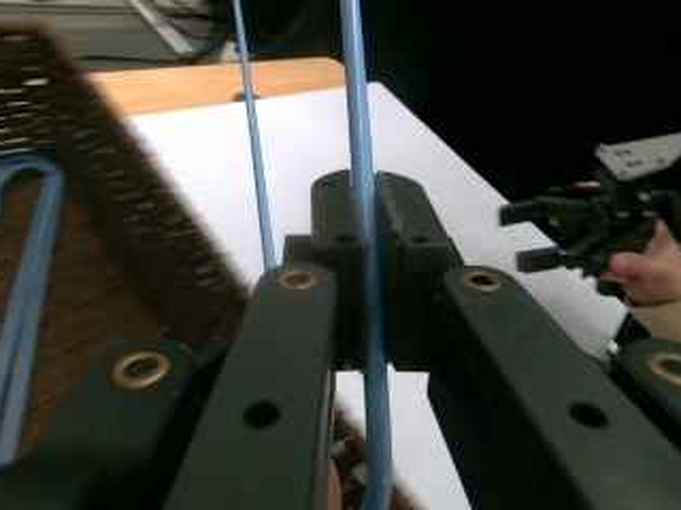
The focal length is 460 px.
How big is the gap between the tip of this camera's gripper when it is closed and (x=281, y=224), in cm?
34.9

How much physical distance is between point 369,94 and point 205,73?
0.811 feet

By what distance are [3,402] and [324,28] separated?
1.620 m

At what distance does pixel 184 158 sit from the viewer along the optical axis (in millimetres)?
449

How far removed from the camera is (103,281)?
33.1 centimetres

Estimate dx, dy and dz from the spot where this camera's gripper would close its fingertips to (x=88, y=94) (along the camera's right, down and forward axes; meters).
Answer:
(-0.161, -0.096, 0.178)

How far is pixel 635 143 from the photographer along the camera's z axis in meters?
0.435

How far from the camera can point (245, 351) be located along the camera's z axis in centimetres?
6.2

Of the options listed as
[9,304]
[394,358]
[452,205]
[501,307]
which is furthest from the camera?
[452,205]

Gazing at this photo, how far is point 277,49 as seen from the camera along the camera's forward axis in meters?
1.783

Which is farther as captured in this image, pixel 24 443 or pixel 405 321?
pixel 24 443

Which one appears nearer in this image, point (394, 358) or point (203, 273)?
point (394, 358)

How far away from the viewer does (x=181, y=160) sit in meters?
0.446

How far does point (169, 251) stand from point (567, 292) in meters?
0.505

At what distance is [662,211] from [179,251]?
0.432 m

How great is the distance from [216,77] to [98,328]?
1.323 feet

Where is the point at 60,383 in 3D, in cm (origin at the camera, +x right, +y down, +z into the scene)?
(-17.0, 7.8, 27.8)

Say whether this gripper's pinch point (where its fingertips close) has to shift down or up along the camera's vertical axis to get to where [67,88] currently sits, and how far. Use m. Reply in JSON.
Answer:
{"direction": "up", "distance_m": 0.107}

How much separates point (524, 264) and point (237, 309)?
0.311 metres

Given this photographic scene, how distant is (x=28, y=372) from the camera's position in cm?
27.2

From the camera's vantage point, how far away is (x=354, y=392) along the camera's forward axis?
0.367m

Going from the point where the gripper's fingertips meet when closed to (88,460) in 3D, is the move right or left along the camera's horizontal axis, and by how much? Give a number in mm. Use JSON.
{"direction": "left", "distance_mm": 31}

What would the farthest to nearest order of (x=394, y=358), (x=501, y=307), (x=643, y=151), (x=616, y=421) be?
1. (x=643, y=151)
2. (x=394, y=358)
3. (x=501, y=307)
4. (x=616, y=421)

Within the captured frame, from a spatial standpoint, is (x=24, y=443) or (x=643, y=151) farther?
(x=643, y=151)

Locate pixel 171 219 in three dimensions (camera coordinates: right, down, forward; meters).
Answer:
(-0.096, -0.020, 0.262)

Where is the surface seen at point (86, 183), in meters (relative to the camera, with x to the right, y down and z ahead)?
(-0.188, -0.053, 0.339)

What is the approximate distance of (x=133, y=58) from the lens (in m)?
1.624
